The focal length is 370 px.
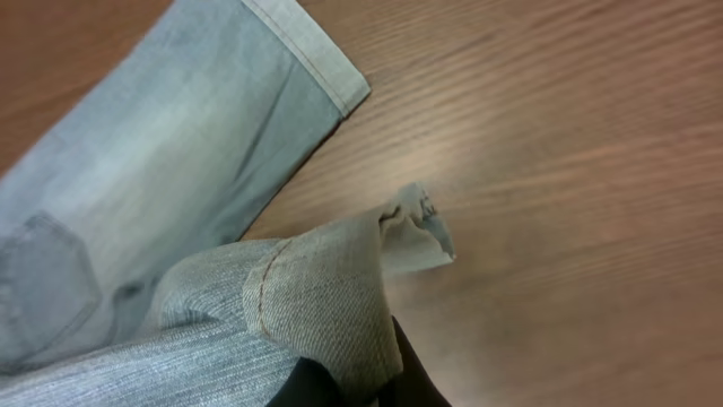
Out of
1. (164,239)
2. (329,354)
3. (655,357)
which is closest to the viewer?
(329,354)

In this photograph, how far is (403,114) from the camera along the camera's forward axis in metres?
0.316

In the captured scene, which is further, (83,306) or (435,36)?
(83,306)

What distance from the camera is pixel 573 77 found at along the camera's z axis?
0.959ft

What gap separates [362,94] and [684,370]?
334 mm

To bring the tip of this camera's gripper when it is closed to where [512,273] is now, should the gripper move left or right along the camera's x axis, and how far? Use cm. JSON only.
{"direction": "right", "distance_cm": 12.6}

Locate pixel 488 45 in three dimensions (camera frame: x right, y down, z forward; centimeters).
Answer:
(10.9, -13.0, 30.4)

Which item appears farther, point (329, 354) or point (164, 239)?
point (164, 239)

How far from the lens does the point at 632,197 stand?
11.19 inches

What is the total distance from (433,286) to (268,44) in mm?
264

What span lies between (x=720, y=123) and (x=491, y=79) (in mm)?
170

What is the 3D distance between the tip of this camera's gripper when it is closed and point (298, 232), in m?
0.243

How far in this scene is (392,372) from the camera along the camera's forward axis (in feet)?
0.213

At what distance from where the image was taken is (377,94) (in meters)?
0.320

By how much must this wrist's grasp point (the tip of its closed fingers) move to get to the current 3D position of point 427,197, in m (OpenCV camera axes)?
(0.058, -0.039, 0.213)

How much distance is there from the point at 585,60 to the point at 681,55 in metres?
0.067

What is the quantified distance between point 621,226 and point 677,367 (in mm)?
114

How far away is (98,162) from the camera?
370 millimetres

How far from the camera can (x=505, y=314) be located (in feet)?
0.985

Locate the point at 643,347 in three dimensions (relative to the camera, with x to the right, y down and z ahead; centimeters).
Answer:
(22.2, 11.3, 28.2)

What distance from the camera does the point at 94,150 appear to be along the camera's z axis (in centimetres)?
37.1

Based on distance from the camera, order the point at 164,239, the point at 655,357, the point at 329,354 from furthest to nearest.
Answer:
1. the point at 164,239
2. the point at 655,357
3. the point at 329,354

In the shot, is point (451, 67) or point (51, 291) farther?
point (51, 291)

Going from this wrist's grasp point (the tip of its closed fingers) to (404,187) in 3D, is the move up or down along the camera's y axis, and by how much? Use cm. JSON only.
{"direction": "up", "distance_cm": 4.7}

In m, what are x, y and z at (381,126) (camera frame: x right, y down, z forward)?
(0.020, -0.066, 0.319)

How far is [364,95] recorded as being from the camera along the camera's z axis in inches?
12.68

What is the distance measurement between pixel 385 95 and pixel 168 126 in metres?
0.213
